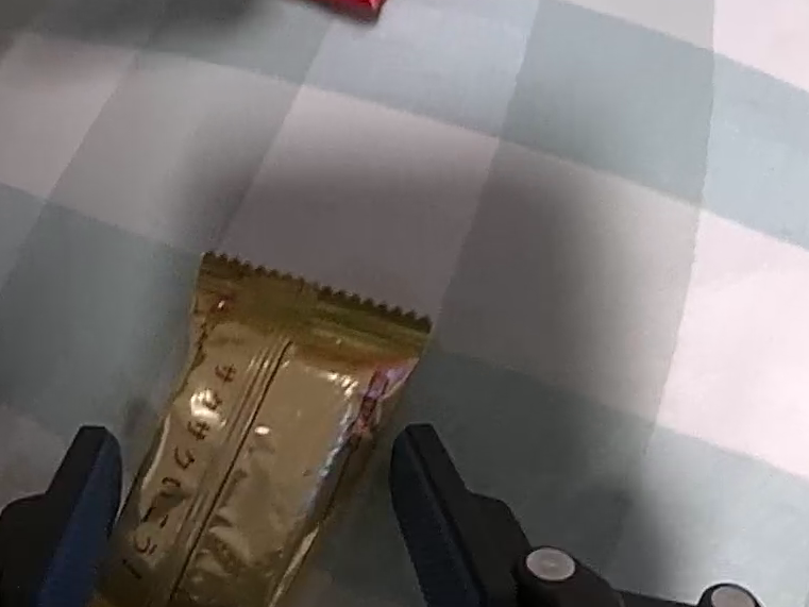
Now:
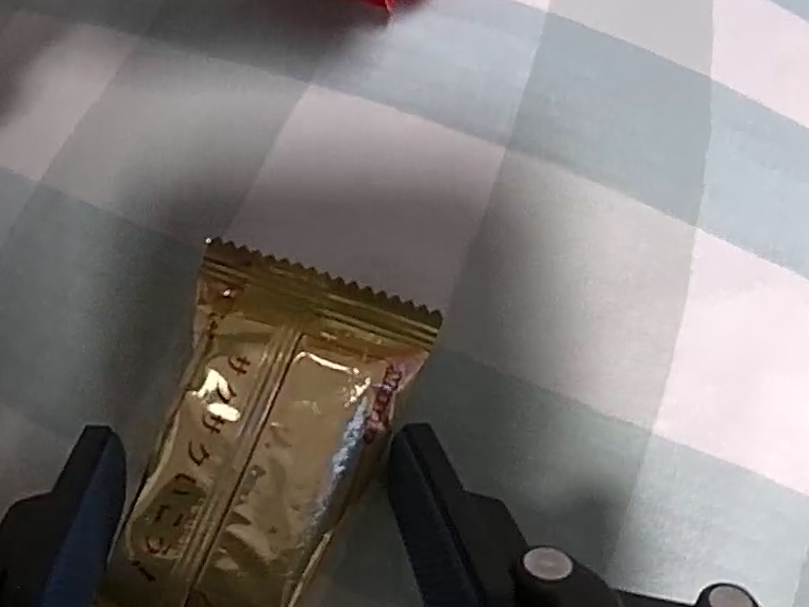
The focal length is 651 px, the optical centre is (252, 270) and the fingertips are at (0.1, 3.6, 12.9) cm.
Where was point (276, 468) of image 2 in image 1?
[258, 472]
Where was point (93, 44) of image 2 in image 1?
[94, 58]
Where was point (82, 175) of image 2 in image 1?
[84, 189]
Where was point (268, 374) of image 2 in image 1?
[254, 382]
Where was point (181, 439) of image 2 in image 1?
[170, 444]
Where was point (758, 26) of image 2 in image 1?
out of view
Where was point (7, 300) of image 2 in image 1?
[21, 314]
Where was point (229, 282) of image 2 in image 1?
[221, 293]
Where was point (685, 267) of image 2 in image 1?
[687, 252]
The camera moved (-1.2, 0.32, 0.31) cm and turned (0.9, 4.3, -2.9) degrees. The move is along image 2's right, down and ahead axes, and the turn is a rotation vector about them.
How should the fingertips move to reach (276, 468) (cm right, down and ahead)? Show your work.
Match in image 1: (258, 472)
Lens distortion: small
Without the rotation = (258, 472) rotated by (-0.9, -4.3, 2.9) degrees = (198, 483)
Shift in x = 198 - 276 = -78 px
Pixels from centre = 198 - 252 = -54 px
Depth = (focal length * move right - pixels from centre * move ahead) / shift = (651 * (-1.2) - (-54) * 0.31) / (-78) = (-781.2 - (-16.74)) / (-78) = -764.46 / (-78) = 9.8 cm
Right of the camera = (x - centre x) * depth / focal length = (276 - 252) * 9.8 / 651 = 0.4 cm
Down from the camera = (y - centre y) * depth / focal length = (468 - 270) * 9.8 / 651 = 3.0 cm
From the fingertips = (right, down, depth) - fingertips = (0.4, 3.0, 9.8) - (0.1, 3.6, 12.9) = (0.3, -0.6, -3.1) cm
Would the fingertips close on that exact spot? maybe
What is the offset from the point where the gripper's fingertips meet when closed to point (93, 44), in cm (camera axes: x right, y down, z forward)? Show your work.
Match in image 1: (94, 58)
Lens distortion: large, but it mostly cancels out here
Without the rotation = (94, 58) rotated by (-0.9, -4.3, 2.9) degrees = (53, 56)
Shift in x = 53 - 93 = -40 px
Pixels from centre = 53 - 252 = -199 px
Depth = (focal length * move right - pixels from centre * move ahead) / shift = (651 * (-1.2) - (-199) * 0.31) / (-40) = (-781.2 - (-61.69)) / (-40) = -719.51 / (-40) = 18.0 cm
Right of the camera ~ -4.7 cm
Down from the camera ~ -6.7 cm
From the fingertips = (right, down, depth) - fingertips = (-4.7, -6.7, 18.0) - (0.1, 3.6, 12.9) = (-4.8, -10.3, 5.1) cm
Would the fingertips close on that exact spot? no
